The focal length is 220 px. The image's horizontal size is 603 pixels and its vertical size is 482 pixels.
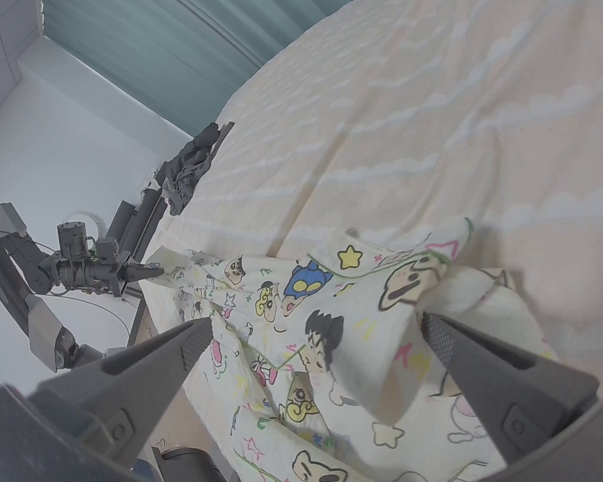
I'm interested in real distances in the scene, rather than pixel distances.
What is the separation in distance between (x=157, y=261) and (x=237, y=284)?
0.24 metres

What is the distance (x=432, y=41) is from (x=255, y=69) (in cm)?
168.6

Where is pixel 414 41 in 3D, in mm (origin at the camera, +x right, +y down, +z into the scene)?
(171, -292, 230)

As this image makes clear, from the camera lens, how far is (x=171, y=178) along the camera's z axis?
892mm

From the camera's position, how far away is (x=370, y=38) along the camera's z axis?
35.3 centimetres

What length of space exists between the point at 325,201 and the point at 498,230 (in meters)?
0.18

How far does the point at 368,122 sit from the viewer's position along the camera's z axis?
25.5cm

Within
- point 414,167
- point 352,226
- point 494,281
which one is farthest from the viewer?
point 352,226

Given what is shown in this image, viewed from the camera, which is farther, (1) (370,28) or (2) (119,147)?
(2) (119,147)

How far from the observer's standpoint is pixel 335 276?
19.4 centimetres

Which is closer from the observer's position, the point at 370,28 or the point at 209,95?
the point at 370,28

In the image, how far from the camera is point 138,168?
220.7 cm

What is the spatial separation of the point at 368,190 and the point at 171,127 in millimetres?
2913

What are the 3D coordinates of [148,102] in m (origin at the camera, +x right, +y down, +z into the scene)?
(-1.744, -1.470, 1.920)

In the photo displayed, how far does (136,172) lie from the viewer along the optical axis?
2211 mm

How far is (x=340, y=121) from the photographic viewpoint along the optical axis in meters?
0.29

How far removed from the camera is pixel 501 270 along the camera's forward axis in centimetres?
10.0

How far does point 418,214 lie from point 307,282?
11.2 cm

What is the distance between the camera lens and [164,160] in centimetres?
231.0

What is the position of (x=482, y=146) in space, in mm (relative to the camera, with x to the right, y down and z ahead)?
(133, -65, 125)

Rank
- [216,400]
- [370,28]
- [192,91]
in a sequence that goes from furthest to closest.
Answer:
[192,91] > [370,28] > [216,400]

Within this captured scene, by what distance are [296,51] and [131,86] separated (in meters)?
2.19

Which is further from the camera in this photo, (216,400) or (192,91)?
(192,91)
